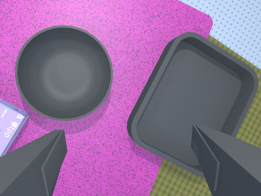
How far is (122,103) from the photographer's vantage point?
0.330 m

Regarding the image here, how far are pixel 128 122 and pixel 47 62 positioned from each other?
14.7cm

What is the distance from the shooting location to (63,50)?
0.995 feet

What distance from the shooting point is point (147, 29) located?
13.22 inches

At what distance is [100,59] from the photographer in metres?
0.301

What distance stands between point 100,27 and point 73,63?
0.224 ft

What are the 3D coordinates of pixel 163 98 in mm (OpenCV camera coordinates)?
(52, 0, 341)

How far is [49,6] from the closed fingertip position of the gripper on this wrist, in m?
0.268

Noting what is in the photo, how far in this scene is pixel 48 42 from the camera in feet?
0.942

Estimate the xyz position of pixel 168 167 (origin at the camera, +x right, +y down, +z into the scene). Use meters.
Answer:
(0.062, 0.113, 0.351)

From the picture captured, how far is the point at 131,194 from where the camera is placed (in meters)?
0.336

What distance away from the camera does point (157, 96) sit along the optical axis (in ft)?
1.110

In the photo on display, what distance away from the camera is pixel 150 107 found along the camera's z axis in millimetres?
336

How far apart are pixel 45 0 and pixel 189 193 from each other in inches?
14.76

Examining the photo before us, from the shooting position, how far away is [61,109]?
294 millimetres

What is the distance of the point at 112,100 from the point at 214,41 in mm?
197

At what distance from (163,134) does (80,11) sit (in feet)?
0.739

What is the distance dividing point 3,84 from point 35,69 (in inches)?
2.00

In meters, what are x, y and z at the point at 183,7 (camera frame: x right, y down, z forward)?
(0.085, -0.145, 0.348)
